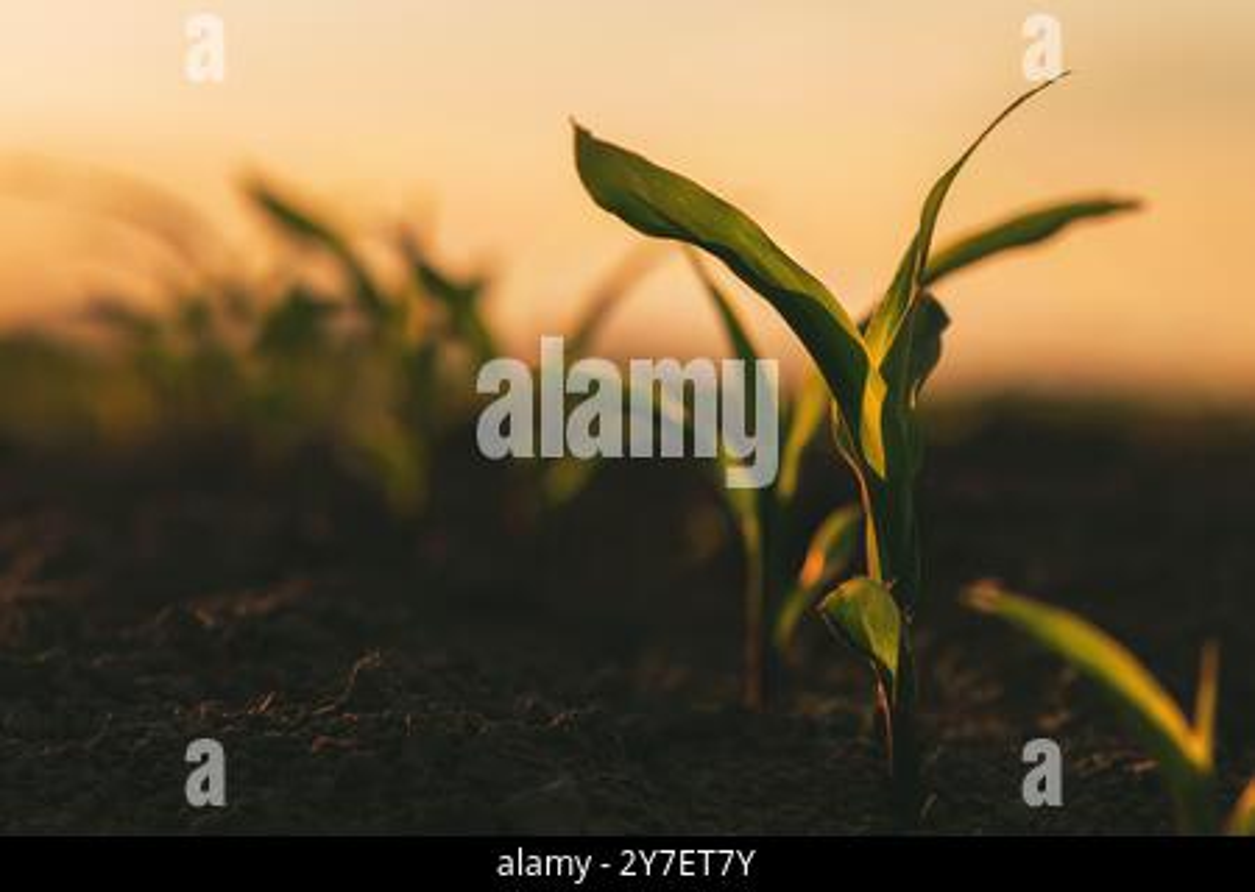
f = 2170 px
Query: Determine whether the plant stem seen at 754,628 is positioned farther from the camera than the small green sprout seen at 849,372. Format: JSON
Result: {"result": true}
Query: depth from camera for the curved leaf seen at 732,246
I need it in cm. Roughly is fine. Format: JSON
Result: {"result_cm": 55}
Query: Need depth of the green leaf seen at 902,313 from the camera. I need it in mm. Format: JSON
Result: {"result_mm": 566}
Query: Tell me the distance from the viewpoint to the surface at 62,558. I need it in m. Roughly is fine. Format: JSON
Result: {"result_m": 0.82}
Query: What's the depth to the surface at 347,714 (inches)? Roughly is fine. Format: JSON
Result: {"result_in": 24}
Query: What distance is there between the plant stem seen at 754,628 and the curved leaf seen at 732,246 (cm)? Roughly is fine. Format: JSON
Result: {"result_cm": 16}
